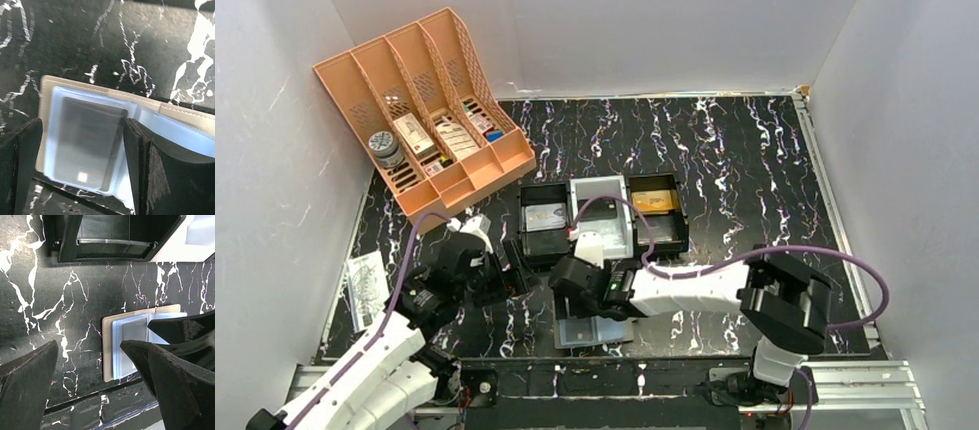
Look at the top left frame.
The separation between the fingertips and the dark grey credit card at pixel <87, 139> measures 3 centimetres.
